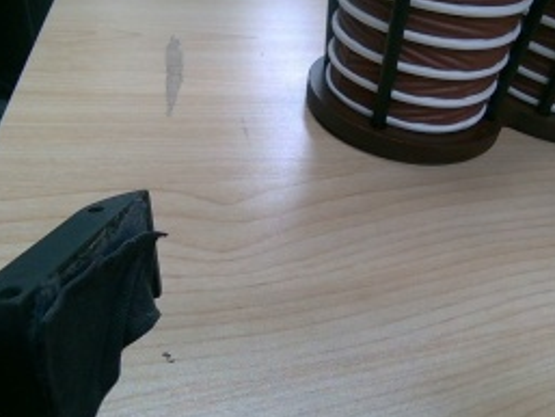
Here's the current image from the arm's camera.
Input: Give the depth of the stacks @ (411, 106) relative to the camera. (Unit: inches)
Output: ~8.2 inches
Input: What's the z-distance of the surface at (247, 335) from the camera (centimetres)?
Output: ~14.6 centimetres
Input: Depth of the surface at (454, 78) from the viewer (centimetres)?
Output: ~19.7 centimetres
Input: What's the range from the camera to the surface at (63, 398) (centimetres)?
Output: ~6.7 centimetres
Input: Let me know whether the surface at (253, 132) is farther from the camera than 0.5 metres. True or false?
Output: False
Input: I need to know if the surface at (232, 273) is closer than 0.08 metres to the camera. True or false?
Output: False
